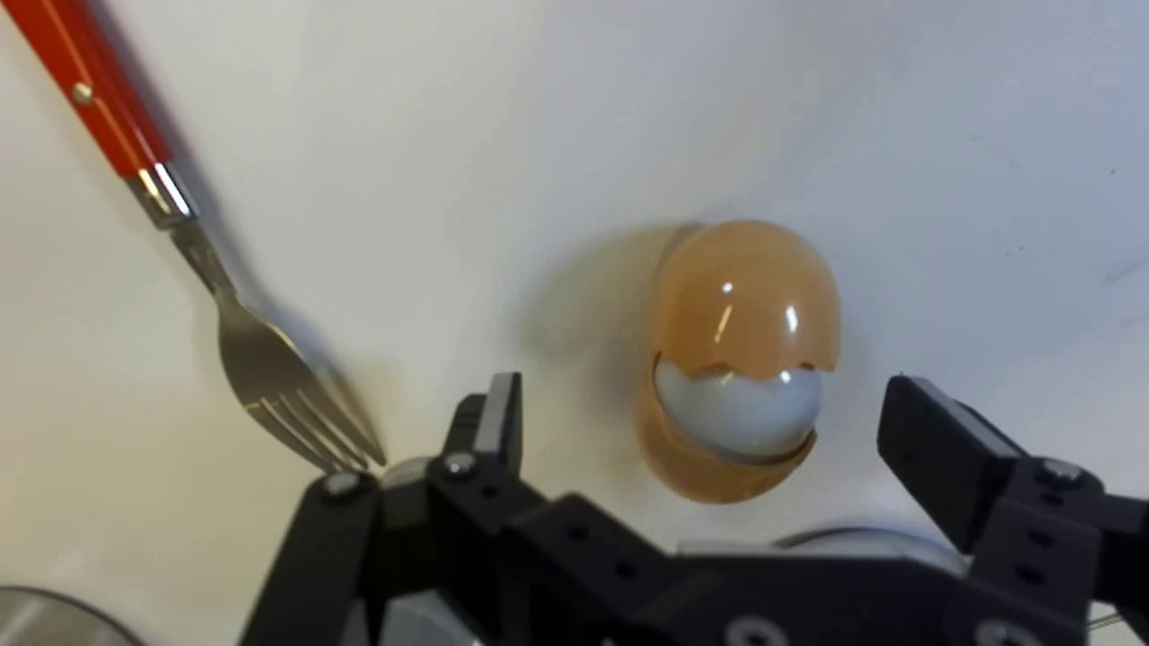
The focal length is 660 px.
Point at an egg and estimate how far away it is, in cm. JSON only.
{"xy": [750, 292], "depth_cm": 14.1}
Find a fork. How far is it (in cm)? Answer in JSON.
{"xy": [269, 368], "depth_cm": 18.4}
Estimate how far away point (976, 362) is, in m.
0.18
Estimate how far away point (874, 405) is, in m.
0.19
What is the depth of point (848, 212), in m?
0.16
